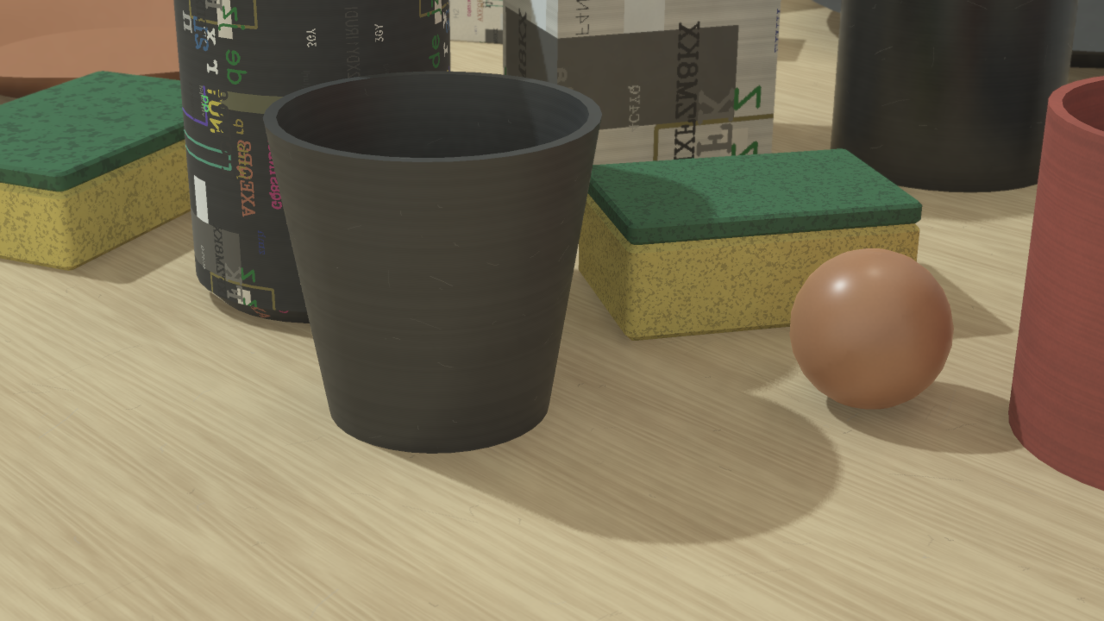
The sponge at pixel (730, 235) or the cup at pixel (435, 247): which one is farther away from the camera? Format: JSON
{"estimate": "sponge"}
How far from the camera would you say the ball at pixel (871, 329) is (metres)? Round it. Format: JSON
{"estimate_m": 0.38}
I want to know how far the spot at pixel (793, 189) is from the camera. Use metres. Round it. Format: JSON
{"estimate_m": 0.45}
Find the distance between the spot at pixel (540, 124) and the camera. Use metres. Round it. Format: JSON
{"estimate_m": 0.40}
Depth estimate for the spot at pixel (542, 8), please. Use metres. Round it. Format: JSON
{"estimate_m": 0.56}
